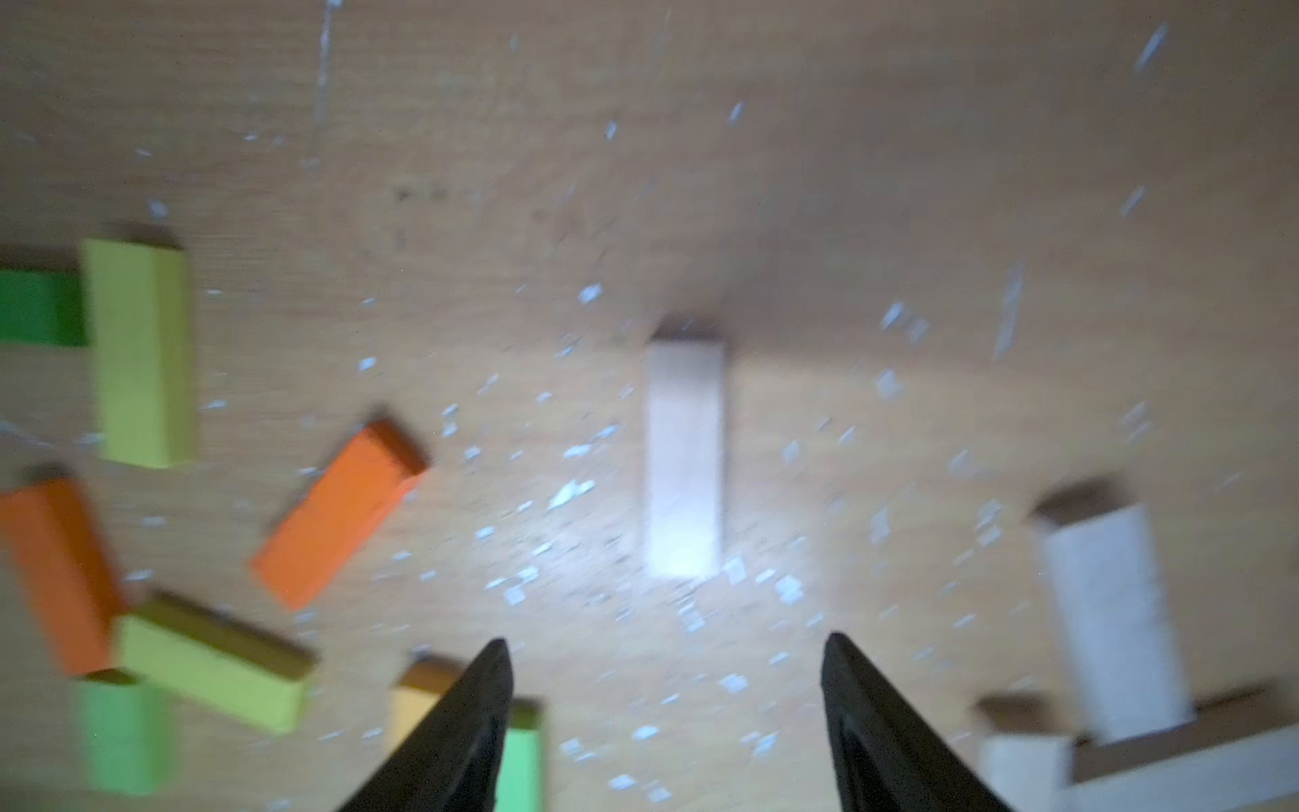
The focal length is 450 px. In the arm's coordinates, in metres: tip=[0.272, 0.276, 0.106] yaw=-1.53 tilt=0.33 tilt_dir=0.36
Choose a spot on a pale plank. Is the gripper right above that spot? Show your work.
Pale plank: pixel (685, 449)
Going straight down, the gripper lands at: (681, 501)
Offset right in the picture ≈ 0.002 m
Offset up in the picture ≈ 0.020 m
Picture right, in the arm's axes = (cos(yaw), sin(yaw)) = (cos(-1.53), sin(-1.53)) = (0.041, -0.999)
Picture up, in the arm's axes = (-sin(yaw), cos(yaw)) = (0.999, 0.041)
Move = offset right · picture right + offset up · picture up = 0.002 · (0.041, -0.999) + 0.020 · (0.999, 0.041) = (0.020, -0.001) m
Target = tip + move = (0.272, 0.276) + (0.020, -0.001) = (0.292, 0.275) m
Length of the move = √(0.020² + (-0.001)²) = 0.02002 m
Lined up (within 0.02 m)? 0.02002 ≥ 0.02, so no
